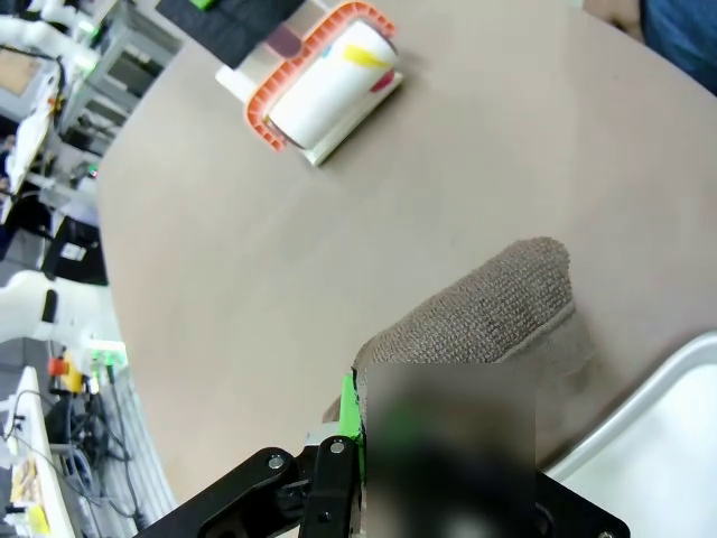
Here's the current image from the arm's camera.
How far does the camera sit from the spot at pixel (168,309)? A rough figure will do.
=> It's 38 cm away.
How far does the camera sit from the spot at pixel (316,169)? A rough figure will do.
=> It's 30 cm away.
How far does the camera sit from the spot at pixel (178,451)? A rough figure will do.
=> It's 34 cm away.
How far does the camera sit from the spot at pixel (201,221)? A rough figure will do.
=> It's 37 cm away.
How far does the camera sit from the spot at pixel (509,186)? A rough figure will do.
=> It's 22 cm away.
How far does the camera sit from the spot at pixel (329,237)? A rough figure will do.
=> It's 28 cm away.
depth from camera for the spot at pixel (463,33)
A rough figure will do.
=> I'd say 25 cm.
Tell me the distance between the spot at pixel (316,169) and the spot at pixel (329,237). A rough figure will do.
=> It comes to 6 cm.
